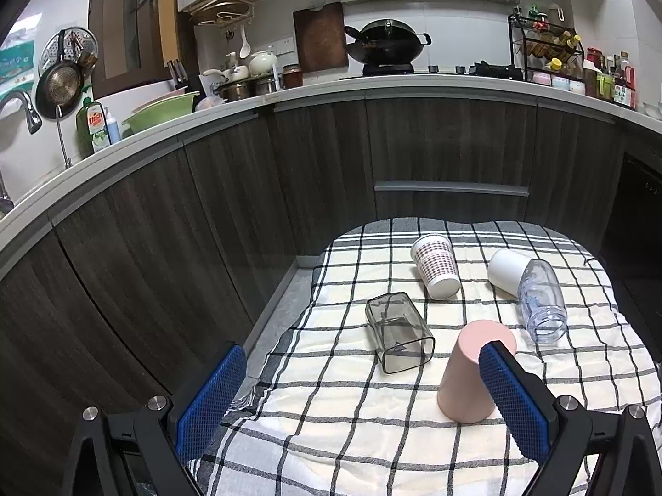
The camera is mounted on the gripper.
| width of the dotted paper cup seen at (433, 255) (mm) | 62 |
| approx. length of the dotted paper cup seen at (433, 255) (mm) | 111 |
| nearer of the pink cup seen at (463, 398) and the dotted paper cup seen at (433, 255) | pink cup |
